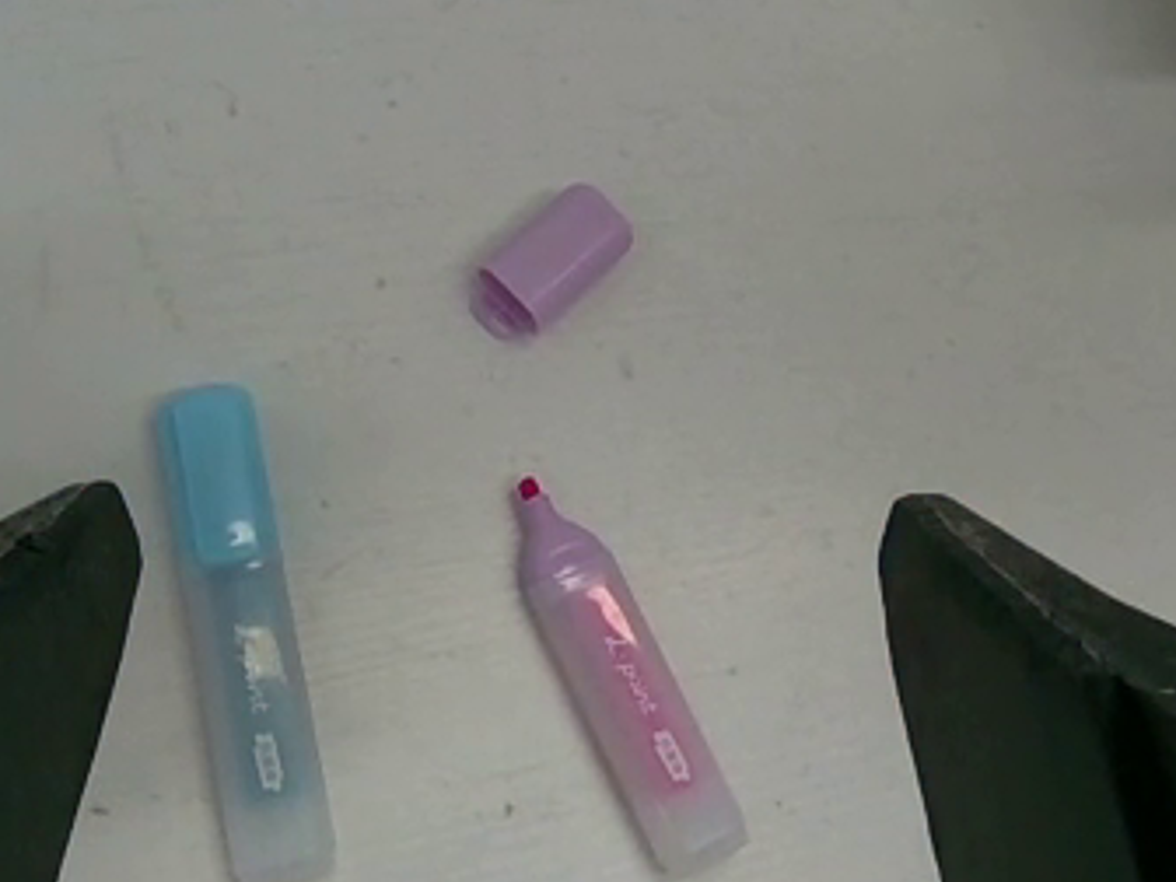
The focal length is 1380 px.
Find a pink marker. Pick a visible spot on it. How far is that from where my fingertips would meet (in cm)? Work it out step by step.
Where the fingertips would meet: pixel (501, 521), depth ~ 14.9 cm
Pink marker: pixel (589, 617), depth ~ 33.8 cm
Forward = object depth - fingertip depth = 33.8 - 14.9 = 18.9 cm
Right of the fingertips ~ 1.5 cm
Down from the fingertips ~ 4.5 cm
Total distance = sqrt(forward**2 + right**2 + down**2) = sqrt(18.9**2 + 1.5**2 + 4.5**2) = 19.5 cm
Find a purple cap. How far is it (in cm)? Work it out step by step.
Location: (572, 239)
Opposite edges: (485, 328), (609, 204)
Size in pixels = sqrt((609 - 485)**2 + (328 - 204)**2) = 175 px
Physical size ~ 4.7 cm
Depth = focal length * physical size / size in pixels = 1380 * 4.7 / 175 = 37.1 cm
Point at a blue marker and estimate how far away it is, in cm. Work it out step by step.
Location: (271, 782)
Opposite edges: (193, 647), (293, 629)
Size in pixels = sqrt((293 - 193)**2 + (647 - 629)**2) = 102 px
Physical size ~ 2.3 cm
Depth = focal length * physical size / size in pixels = 1380 * 2.3 / 102 = 31.1 cm
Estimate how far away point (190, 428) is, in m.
0.329
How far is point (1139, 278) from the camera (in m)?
0.417
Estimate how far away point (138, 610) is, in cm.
32.6
